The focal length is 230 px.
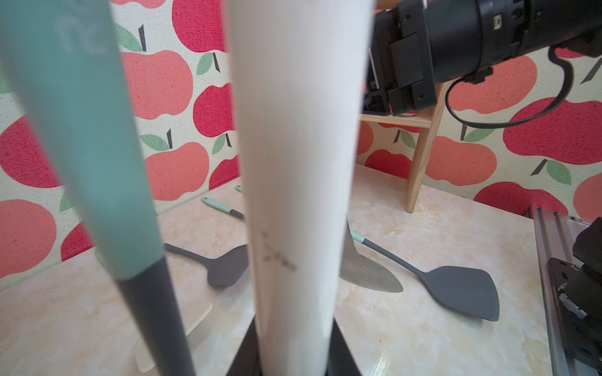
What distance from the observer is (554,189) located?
57.5 centimetres

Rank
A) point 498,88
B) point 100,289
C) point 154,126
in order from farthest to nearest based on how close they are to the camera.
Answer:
point 498,88, point 154,126, point 100,289

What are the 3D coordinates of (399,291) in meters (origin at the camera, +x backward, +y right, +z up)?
(-0.392, 0.165, -0.162)

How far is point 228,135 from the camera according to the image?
67.5 centimetres

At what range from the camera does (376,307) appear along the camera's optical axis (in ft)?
1.21

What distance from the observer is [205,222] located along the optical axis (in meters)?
0.52

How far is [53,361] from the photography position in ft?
0.95

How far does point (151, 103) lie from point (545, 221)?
0.94 meters

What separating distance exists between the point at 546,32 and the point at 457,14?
0.05m

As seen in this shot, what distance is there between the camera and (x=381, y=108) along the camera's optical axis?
0.562 feet

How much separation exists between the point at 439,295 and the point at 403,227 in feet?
0.56

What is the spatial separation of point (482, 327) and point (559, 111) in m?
0.49

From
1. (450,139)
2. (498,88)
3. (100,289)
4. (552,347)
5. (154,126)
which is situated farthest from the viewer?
(450,139)

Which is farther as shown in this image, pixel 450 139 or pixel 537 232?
pixel 450 139

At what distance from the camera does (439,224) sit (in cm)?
54.0

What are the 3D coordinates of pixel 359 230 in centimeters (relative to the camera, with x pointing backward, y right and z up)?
(-51.9, 12.9, -8.8)

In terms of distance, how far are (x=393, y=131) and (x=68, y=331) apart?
846mm

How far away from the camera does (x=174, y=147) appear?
55.7 cm

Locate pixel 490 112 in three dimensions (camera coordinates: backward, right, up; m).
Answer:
(-0.586, 0.476, 0.178)

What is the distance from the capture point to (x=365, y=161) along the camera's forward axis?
84.7cm

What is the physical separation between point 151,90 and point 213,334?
1.550 feet

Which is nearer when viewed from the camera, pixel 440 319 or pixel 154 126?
pixel 440 319
